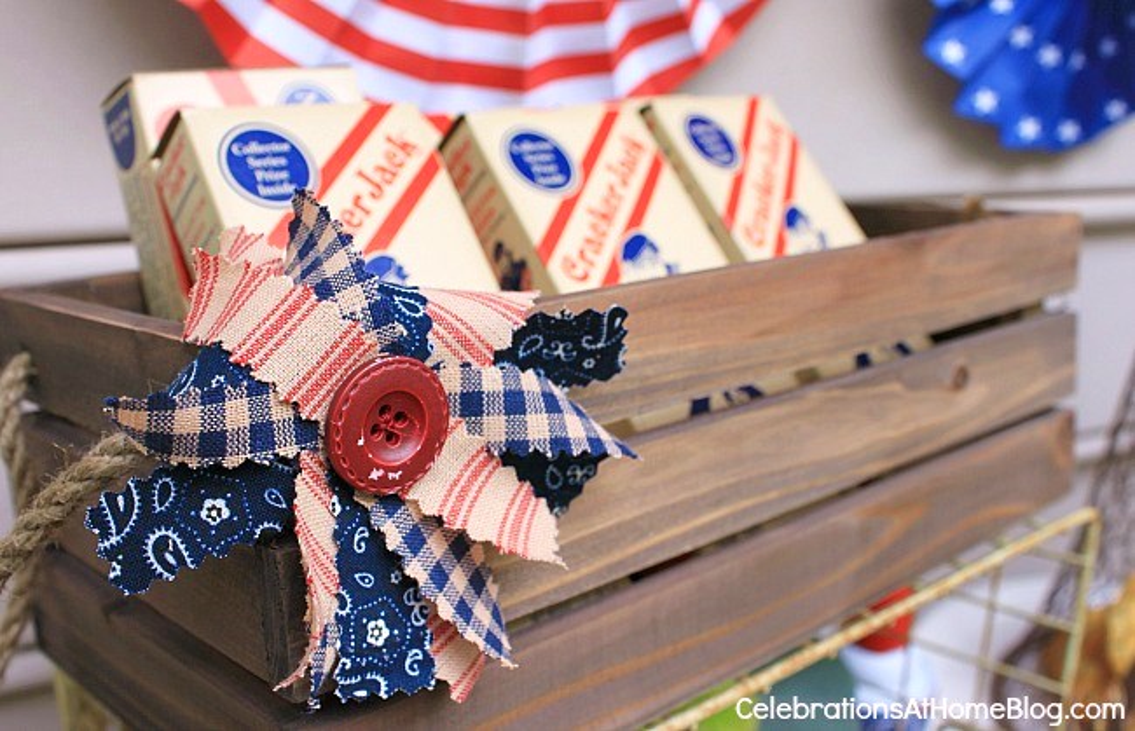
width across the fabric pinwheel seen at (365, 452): 3.9 in
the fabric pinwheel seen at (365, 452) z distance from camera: 12.1 in
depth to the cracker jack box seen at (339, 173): 14.6 in
